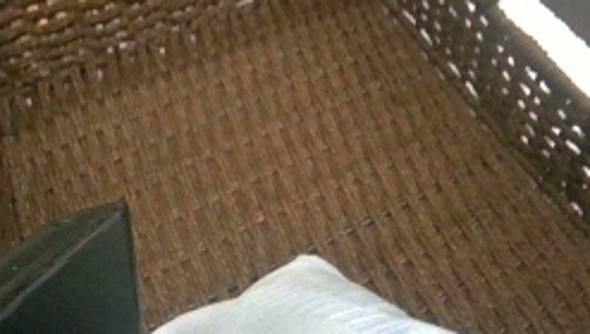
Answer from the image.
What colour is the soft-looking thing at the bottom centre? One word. White
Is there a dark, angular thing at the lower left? Yes, there is a dark, angular thing at the lower left.
Camera distance of the basket at pixel (316,134) (inches)? A rough figure will do. 12 inches from the camera.
Which object, point (206,63) or point (505,127), has more distance to the camera? Point (206,63) is the more distant one.
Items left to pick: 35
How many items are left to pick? There are 35 items left to pick.
How far apart, point to point, are point (548,172) and the basket at pixel (316,134) (inches)? A rough figure will do. They're about 5 inches apart.
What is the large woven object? It is a basket.
